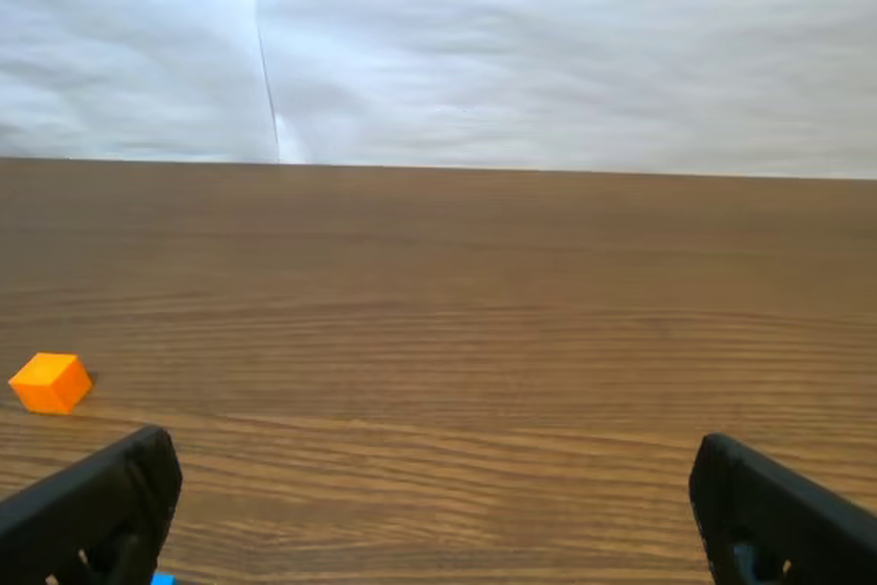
Not the length, the width: how wide is the orange cube? 42 mm wide.
Please tell me the depth of the orange cube as seen from the camera. Looks like 317 mm.
